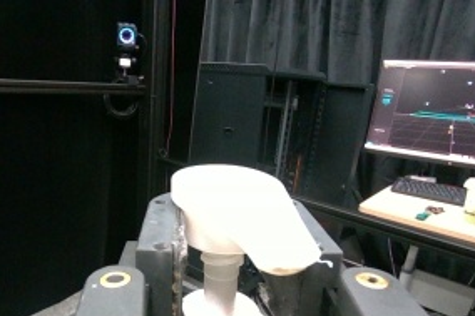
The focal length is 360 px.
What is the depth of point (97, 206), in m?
1.575
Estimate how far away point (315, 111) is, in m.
1.929
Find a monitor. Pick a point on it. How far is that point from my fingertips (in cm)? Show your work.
Where the fingertips would meet: at (220, 221), depth ~ 11.2 cm
Monitor: at (459, 112), depth ~ 128.7 cm
Ahead = object depth - fingertip depth = 128.7 - 11.2 = 117.5 cm
Right of the fingertips ~ 94.6 cm
Down from the fingertips ~ -31.9 cm
Total distance = sqrt(ahead**2 + right**2 + down**2) = sqrt(117.5**2 + 94.6**2 + (-31.9)**2) = 154.2 cm
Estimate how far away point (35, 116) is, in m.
1.247
